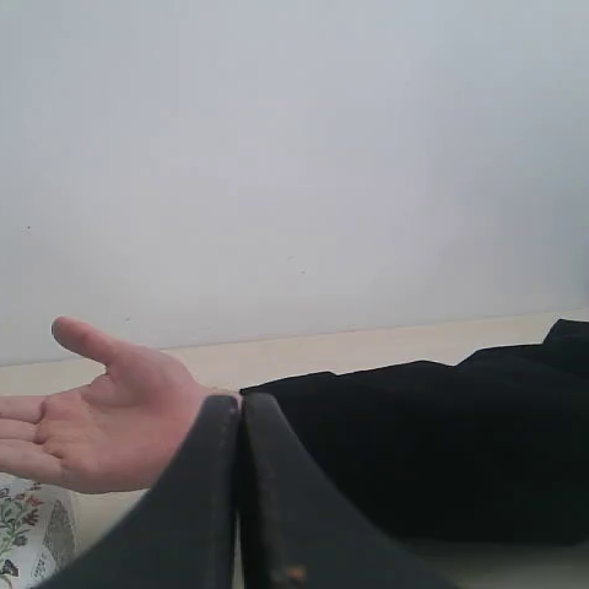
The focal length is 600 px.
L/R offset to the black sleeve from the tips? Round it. Right 12 cm
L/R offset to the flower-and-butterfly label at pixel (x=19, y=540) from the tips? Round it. Left 12 cm
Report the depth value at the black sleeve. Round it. 28 cm
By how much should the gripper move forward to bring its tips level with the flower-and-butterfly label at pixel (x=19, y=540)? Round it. 17 cm
